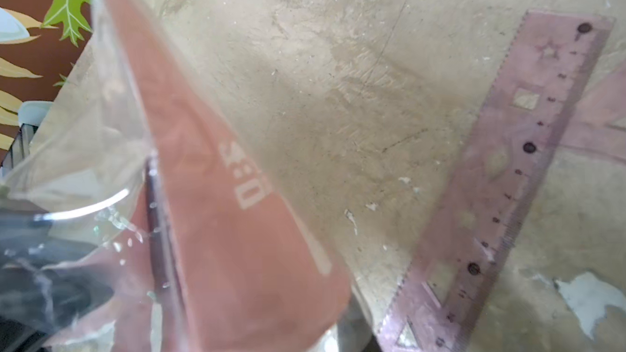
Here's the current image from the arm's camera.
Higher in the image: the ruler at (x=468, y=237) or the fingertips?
the ruler at (x=468, y=237)
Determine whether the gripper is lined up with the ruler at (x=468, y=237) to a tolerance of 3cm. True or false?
false
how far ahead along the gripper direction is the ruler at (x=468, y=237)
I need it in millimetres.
36mm
